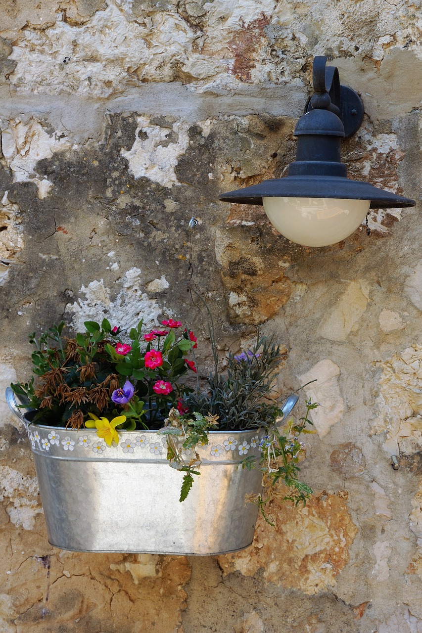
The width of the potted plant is 0.426 meters.
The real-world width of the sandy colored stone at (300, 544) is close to 0.208 meters.
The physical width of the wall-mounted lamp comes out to 0.263 meters.
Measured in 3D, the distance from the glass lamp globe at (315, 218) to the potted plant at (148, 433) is 0.363 meters.
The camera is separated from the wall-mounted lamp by 1.146 meters.
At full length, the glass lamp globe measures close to 0.129 meters.
